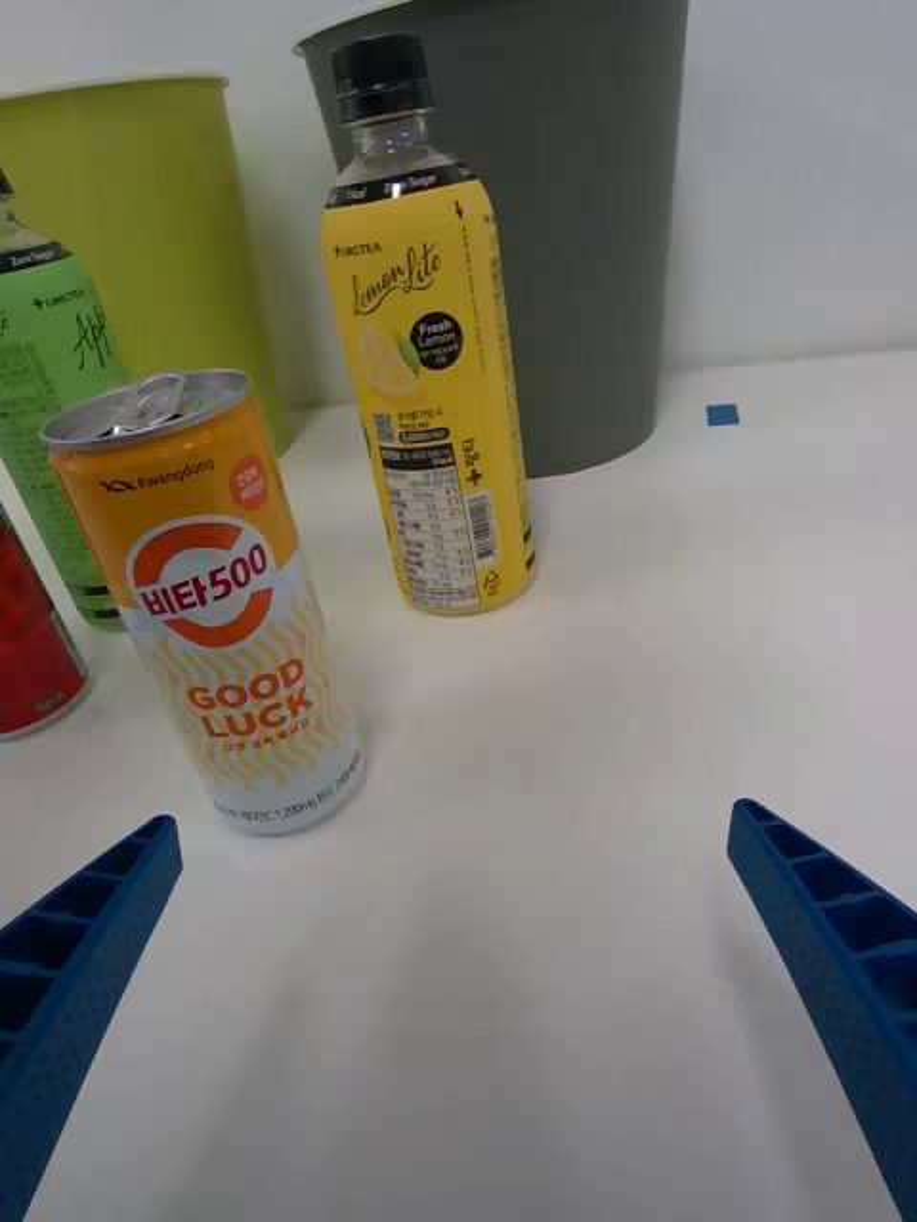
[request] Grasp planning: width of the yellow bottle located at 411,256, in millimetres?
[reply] Around 59 millimetres, I'd say.
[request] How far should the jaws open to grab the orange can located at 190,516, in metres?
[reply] 0.049 metres wide.
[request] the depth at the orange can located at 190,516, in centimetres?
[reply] About 17.5 centimetres from the camera.
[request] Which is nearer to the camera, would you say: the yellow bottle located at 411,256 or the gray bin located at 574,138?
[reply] The yellow bottle is in front.
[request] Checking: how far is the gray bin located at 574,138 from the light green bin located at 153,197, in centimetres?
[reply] Roughly 23.3 centimetres.
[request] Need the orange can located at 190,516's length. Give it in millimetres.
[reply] I'd put the orange can located at 190,516 at 136 millimetres.
